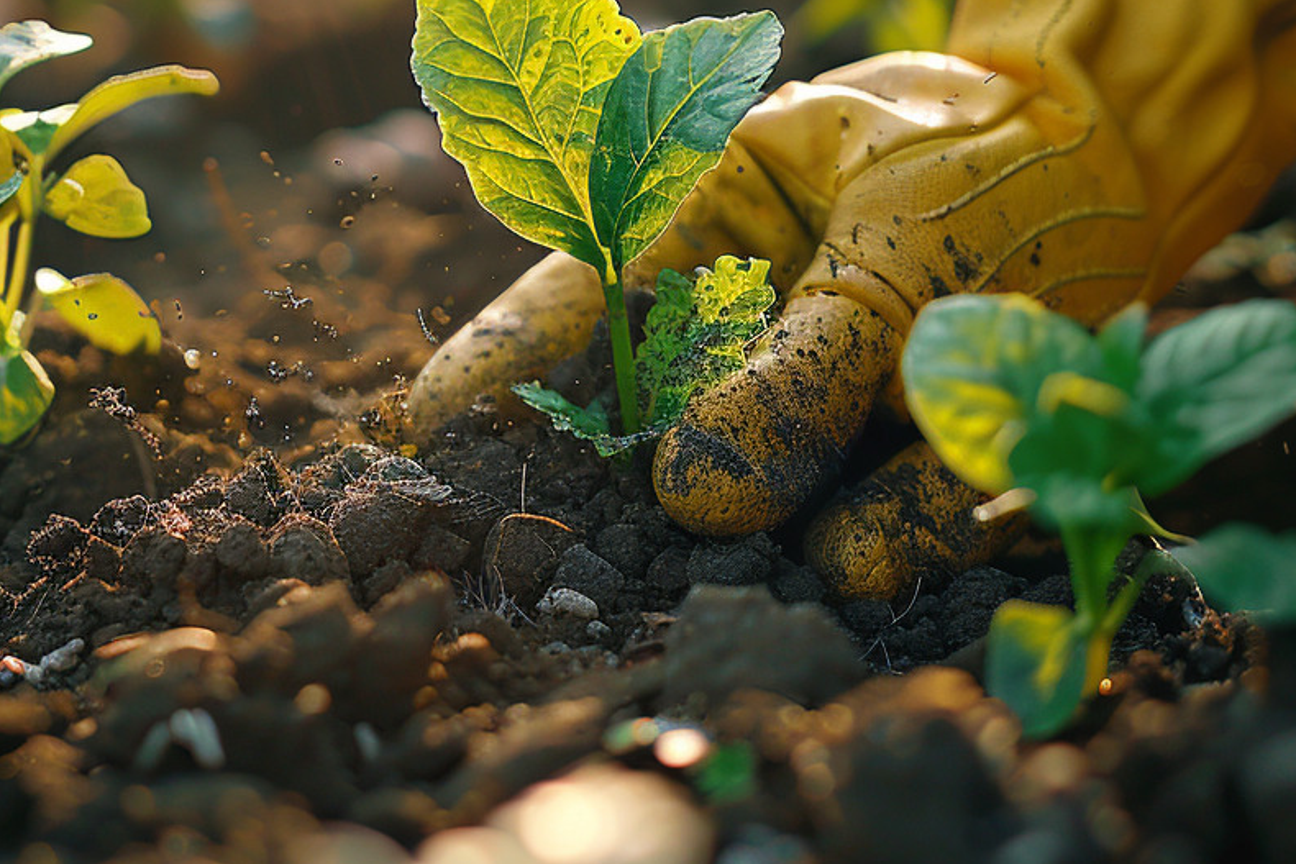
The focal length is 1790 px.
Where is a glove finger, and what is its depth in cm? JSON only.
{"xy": [778, 420], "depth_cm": 35.4}
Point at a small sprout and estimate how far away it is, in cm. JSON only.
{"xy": [581, 117], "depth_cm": 35.7}
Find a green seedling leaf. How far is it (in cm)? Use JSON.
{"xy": [520, 84], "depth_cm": 35.3}
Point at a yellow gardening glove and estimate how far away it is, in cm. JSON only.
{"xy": [985, 171], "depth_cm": 39.4}
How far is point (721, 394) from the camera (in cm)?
35.5
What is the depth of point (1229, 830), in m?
0.264
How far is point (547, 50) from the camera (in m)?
0.351
